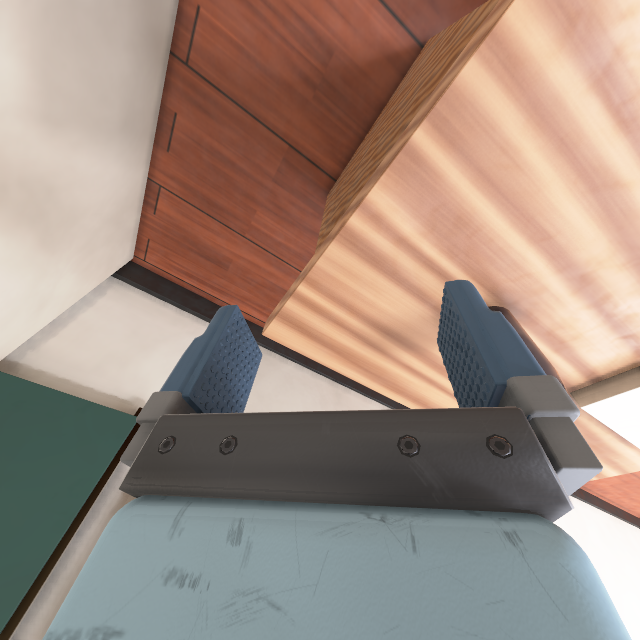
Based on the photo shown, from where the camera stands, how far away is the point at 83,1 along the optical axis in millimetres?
505

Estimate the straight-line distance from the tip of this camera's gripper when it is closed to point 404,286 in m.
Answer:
0.244

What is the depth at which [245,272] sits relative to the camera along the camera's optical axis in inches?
50.92

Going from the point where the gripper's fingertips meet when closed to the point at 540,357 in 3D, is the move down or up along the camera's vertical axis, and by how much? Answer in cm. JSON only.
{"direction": "down", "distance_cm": 3.9}

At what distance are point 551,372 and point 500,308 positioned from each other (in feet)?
0.348

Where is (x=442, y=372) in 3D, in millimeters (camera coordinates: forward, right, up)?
(456, 215, -92)

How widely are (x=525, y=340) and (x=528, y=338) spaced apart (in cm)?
1.0

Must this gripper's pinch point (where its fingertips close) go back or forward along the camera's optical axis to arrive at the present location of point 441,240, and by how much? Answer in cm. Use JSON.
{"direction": "forward", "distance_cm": 17.1}

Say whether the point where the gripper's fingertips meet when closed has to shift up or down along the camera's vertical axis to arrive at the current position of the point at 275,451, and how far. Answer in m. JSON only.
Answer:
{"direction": "down", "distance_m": 0.029}

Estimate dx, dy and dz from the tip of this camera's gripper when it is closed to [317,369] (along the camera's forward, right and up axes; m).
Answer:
(1.448, -0.025, -0.298)

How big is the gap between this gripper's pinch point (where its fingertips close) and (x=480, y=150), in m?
0.240

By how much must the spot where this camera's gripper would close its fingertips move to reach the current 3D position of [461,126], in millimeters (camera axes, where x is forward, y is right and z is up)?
(102, 117, 175)

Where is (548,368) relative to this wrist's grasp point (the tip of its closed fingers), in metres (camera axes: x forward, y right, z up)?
(0.144, 0.231, -0.049)

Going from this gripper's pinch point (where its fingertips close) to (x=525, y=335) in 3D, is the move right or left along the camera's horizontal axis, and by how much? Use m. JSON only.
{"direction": "right", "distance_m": 0.237}

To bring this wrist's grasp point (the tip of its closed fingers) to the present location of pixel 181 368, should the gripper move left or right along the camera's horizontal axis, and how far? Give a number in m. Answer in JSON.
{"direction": "left", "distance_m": 0.063}

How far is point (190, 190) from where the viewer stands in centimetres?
105.6

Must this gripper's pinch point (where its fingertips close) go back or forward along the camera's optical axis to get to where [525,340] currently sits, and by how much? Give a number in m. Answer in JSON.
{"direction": "forward", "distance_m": 0.173}

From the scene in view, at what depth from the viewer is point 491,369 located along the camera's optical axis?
7.5 centimetres

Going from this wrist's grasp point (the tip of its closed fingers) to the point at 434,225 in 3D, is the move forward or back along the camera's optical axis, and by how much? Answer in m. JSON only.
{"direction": "forward", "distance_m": 0.161}
